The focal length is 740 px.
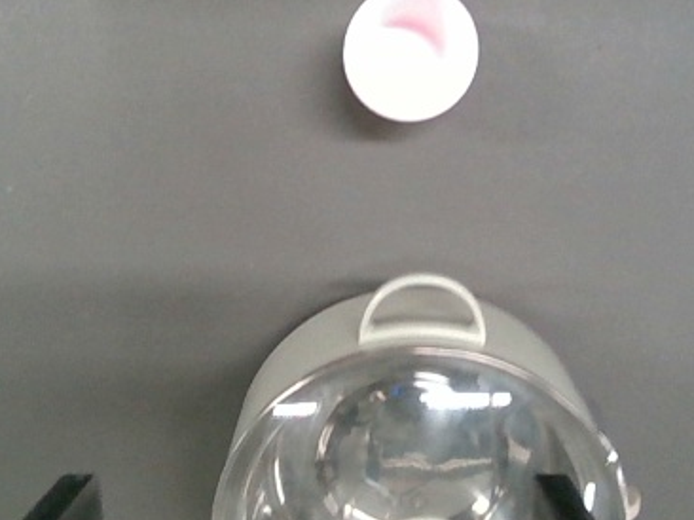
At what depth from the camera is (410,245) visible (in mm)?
526

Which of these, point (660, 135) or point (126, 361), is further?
point (126, 361)

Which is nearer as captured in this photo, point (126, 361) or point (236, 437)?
point (236, 437)

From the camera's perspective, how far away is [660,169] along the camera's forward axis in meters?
0.511

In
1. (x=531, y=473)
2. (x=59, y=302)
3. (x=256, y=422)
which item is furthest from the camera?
(x=59, y=302)

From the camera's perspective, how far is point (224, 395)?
55.3 centimetres

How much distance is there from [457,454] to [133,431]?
0.244 m

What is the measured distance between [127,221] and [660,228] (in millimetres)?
380

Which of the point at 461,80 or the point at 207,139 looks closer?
the point at 461,80

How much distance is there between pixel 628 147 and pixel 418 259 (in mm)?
166

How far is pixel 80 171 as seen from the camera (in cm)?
51.7

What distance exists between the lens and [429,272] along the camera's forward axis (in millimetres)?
530

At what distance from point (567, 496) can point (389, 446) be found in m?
0.410

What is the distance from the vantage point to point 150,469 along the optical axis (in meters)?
0.566

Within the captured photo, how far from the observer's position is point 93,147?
51.3 centimetres

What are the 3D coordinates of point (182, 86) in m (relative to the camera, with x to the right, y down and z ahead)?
(-0.113, -0.120, 0.504)

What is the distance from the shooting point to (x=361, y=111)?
0.507m

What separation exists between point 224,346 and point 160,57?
0.210 meters

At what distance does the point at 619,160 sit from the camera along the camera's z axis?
1.675 feet

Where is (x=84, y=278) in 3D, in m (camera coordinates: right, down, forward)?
(-0.191, 0.013, 0.534)

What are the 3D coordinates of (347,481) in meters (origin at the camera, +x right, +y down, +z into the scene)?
(0.001, 0.161, 0.538)

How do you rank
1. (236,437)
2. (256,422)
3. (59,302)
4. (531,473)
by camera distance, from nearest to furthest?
(256,422)
(236,437)
(531,473)
(59,302)

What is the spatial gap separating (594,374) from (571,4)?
10.43 inches
